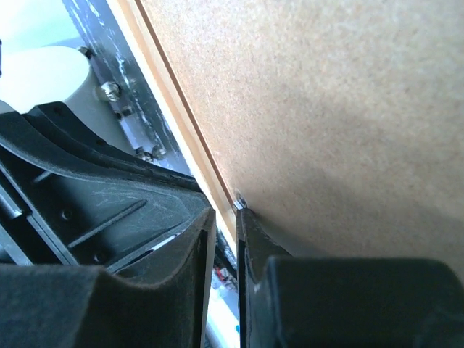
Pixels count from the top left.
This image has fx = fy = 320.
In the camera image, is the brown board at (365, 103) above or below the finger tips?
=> above
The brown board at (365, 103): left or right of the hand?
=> right
